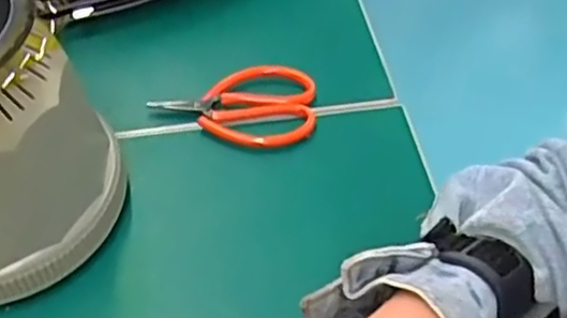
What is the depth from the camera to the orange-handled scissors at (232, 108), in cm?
49.1
